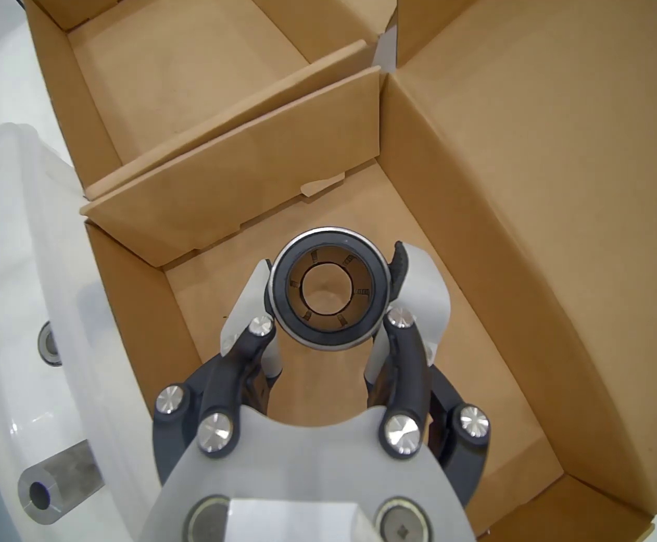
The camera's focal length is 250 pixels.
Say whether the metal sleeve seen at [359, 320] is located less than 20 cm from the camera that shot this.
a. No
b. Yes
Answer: b
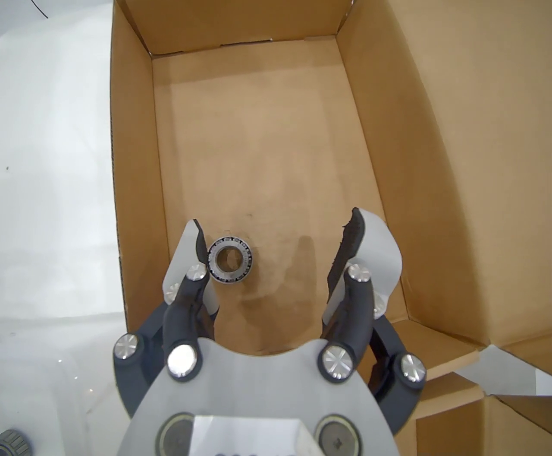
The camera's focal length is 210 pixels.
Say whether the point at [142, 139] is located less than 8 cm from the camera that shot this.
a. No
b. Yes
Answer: a
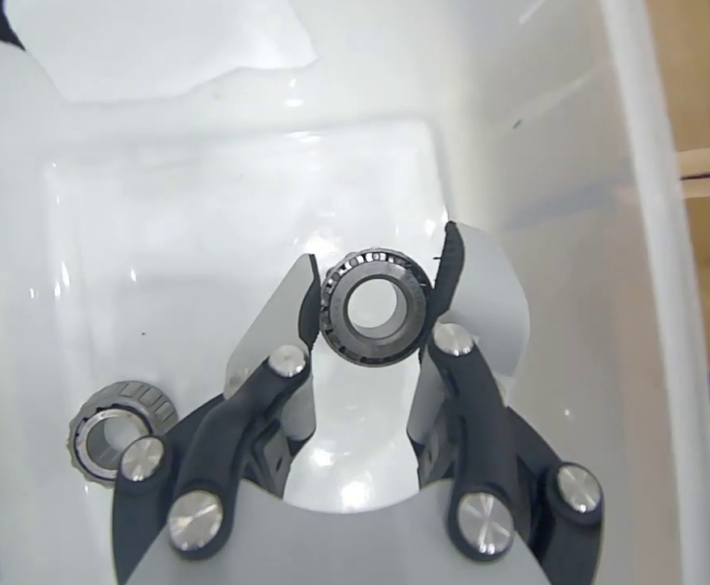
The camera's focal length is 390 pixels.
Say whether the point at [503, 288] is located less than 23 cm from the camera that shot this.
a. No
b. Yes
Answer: b
